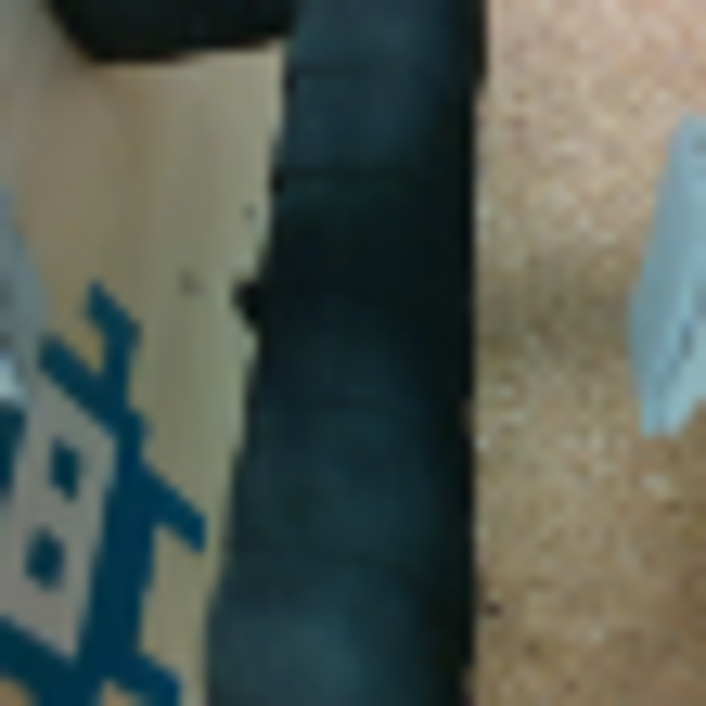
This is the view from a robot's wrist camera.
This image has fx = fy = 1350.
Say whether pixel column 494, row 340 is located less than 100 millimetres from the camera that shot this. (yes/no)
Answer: no
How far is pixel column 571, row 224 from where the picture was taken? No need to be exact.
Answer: It's about 363 millimetres away.
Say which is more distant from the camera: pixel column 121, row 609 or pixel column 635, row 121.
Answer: Pixel column 635, row 121 is further away.
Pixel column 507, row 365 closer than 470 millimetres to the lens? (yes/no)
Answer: yes
